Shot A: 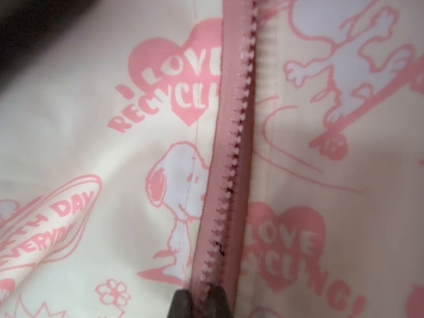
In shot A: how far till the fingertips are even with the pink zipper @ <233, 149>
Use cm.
2.7 cm
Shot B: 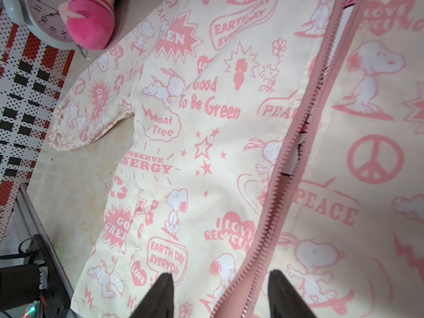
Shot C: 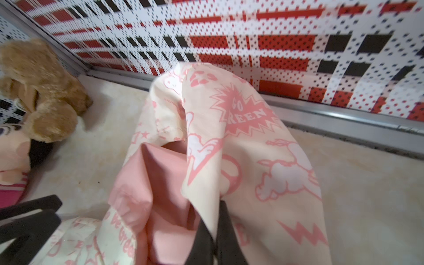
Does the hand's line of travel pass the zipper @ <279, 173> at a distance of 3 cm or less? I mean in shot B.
no
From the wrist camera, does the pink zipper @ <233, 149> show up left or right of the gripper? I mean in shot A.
right
